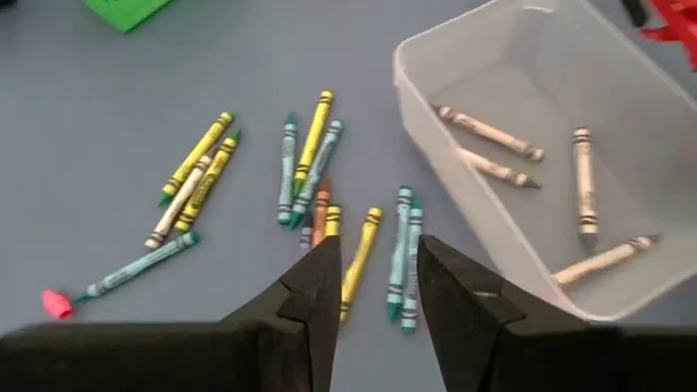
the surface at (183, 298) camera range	0.241 m
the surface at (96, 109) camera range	0.306 m
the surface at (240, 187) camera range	0.267 m
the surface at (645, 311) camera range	0.214 m
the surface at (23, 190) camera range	0.283 m
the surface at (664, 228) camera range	0.225 m
